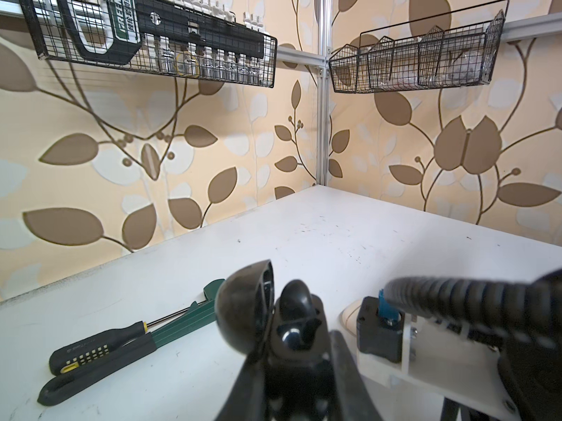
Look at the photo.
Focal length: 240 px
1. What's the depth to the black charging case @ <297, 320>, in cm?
About 8.4 cm
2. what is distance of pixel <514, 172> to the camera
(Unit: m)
About 0.522 m
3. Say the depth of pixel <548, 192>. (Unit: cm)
About 48.6 cm
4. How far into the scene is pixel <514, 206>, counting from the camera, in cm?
About 53.7 cm
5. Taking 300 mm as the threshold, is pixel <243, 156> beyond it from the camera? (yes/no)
Yes
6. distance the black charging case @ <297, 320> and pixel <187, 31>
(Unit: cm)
About 46.0 cm
